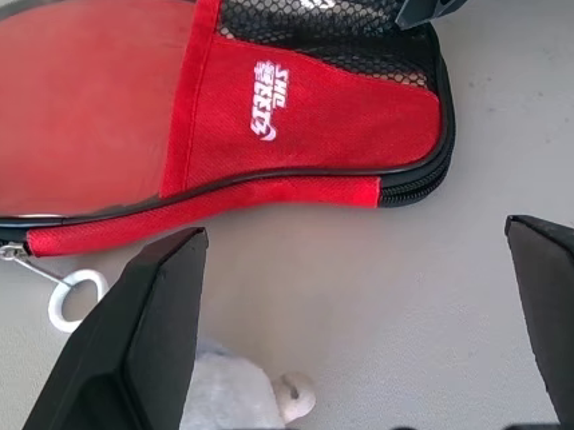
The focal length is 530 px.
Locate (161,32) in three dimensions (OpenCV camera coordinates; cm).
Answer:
(-7.1, -10.4, 30.6)

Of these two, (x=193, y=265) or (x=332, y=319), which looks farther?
(x=332, y=319)

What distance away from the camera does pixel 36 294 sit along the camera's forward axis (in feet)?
0.756

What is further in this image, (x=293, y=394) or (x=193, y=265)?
(x=293, y=394)

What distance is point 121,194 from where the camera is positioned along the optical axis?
24.9 cm

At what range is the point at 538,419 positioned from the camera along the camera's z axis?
0.188 m

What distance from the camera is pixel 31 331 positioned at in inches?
8.67

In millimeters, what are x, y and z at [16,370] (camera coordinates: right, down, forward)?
(-105, 61, 211)

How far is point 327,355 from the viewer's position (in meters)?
0.208

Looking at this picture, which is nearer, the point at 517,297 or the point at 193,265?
the point at 193,265

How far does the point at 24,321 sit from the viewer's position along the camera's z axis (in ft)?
0.732

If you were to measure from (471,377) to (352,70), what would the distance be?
15.7cm

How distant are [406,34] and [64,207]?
0.193m

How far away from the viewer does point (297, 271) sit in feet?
0.752

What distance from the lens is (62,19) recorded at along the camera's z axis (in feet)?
1.044

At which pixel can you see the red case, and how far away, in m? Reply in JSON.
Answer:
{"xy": [224, 126], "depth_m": 0.250}

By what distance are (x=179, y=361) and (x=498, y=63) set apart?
26.2cm

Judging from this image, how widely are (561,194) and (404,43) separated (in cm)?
11.2
